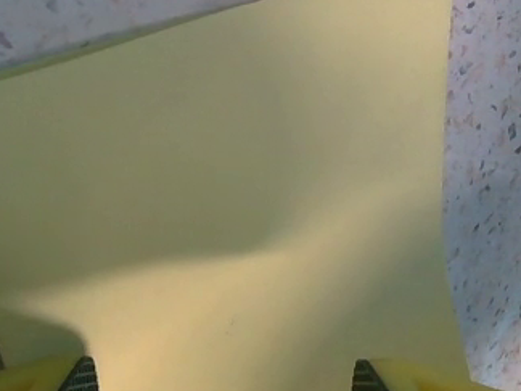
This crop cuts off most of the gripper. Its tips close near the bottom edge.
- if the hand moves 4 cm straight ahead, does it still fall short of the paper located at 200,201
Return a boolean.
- false
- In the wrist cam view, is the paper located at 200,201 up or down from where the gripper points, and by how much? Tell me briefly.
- Offset is 2 cm up.
